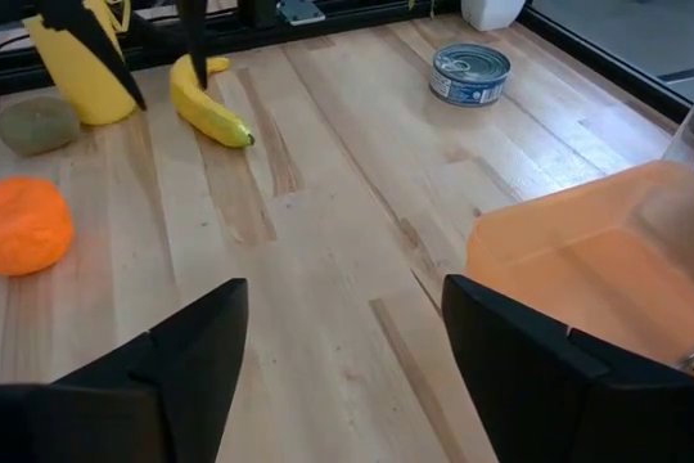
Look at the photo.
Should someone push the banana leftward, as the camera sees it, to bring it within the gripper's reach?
No.
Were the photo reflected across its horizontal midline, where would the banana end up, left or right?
Left.
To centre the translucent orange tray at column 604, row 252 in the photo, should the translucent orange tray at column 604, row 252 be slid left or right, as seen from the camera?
Left.
